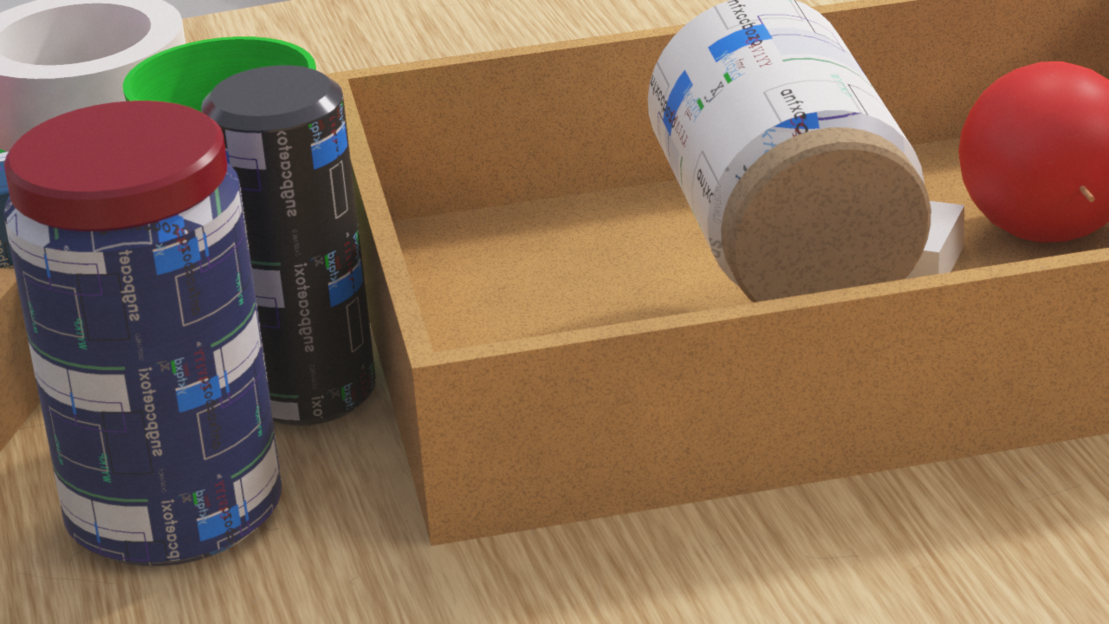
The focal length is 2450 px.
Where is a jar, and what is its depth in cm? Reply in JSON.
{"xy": [143, 330], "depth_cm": 83.0}
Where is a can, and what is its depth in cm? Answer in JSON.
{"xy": [300, 237], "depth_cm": 91.7}
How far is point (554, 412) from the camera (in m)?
0.868
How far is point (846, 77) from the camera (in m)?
0.928
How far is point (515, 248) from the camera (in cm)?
107.2
